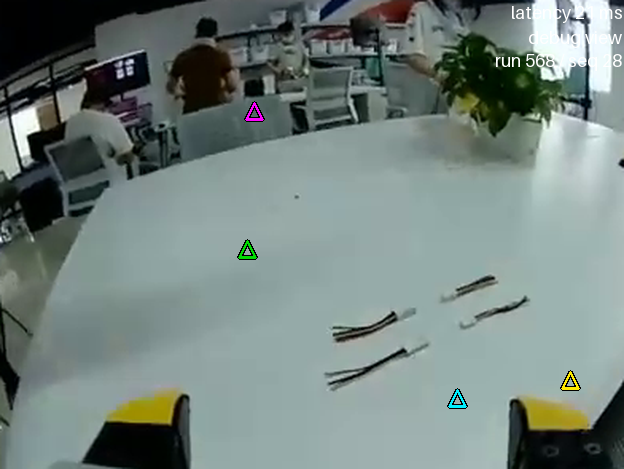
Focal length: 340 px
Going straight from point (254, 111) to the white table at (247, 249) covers 94.7 centimetres.
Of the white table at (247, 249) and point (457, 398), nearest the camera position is point (457, 398).
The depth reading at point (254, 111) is 128.4 centimetres.
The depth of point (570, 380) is 21.3 centimetres.
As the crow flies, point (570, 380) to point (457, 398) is 11.2 centimetres.
